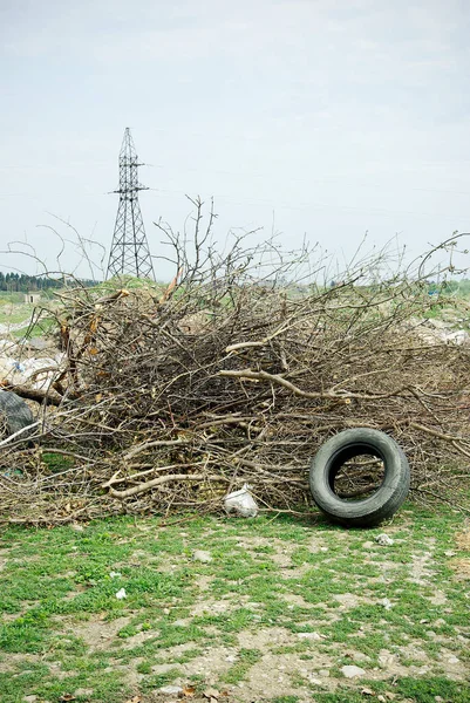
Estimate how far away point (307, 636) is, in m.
4.395
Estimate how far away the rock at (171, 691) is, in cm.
377.2
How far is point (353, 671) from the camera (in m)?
3.967
